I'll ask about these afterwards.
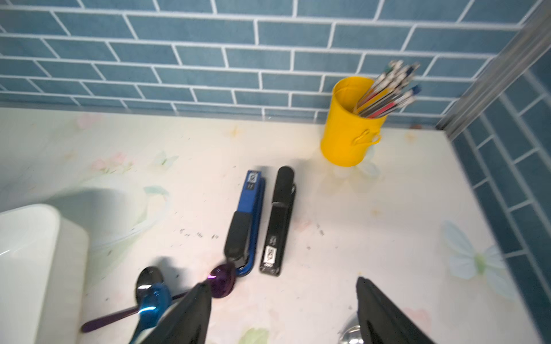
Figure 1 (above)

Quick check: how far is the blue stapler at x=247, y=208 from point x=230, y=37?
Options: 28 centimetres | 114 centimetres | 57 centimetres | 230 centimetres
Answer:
28 centimetres
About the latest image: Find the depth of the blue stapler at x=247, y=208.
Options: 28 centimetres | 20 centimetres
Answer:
28 centimetres
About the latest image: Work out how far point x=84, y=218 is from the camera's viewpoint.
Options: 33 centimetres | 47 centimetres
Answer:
33 centimetres
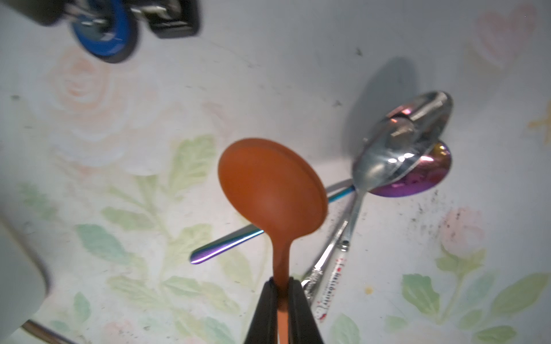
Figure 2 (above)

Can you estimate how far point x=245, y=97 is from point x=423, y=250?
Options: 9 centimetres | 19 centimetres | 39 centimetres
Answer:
19 centimetres
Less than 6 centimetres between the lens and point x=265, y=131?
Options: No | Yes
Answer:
No
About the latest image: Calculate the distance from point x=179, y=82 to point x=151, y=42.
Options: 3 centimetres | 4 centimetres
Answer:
3 centimetres
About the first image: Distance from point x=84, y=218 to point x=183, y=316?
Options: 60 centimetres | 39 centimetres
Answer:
39 centimetres
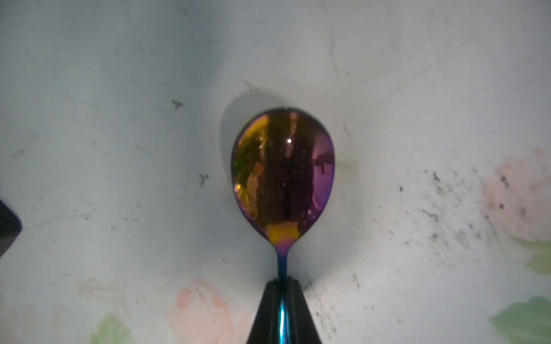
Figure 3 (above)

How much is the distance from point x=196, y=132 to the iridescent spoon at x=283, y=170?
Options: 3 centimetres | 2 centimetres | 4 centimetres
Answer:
4 centimetres
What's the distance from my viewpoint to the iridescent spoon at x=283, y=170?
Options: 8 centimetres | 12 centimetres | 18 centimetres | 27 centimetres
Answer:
8 centimetres
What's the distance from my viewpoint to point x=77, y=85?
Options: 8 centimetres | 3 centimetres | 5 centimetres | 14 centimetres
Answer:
8 centimetres
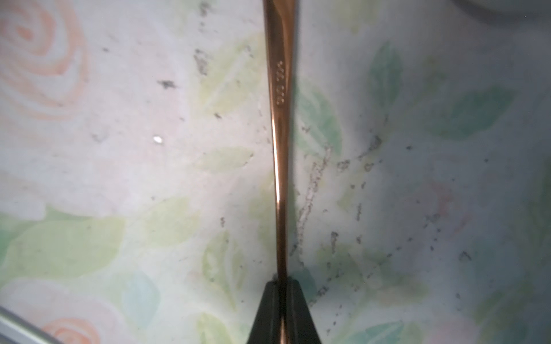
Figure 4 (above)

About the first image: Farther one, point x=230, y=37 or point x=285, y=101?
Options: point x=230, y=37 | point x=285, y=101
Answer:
point x=285, y=101
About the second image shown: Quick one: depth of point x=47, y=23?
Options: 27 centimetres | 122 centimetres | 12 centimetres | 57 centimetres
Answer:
12 centimetres
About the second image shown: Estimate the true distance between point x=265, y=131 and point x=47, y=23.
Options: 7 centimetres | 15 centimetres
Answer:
15 centimetres
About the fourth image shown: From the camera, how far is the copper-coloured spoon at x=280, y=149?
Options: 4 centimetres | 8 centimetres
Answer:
8 centimetres
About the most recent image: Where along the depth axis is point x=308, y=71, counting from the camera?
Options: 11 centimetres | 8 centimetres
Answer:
8 centimetres
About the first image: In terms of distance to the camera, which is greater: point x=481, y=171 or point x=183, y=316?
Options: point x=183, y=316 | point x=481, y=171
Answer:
point x=481, y=171
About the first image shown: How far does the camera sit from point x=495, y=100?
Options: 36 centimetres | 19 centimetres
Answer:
36 centimetres
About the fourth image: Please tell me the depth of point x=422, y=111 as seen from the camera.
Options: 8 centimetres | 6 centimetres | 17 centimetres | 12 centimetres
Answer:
8 centimetres
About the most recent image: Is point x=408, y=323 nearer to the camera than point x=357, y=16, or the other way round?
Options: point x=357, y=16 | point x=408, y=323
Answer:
point x=357, y=16
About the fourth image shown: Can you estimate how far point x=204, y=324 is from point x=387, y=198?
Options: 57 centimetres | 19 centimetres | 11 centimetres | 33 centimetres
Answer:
11 centimetres
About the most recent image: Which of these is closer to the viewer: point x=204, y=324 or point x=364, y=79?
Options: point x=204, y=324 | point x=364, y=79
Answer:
point x=364, y=79
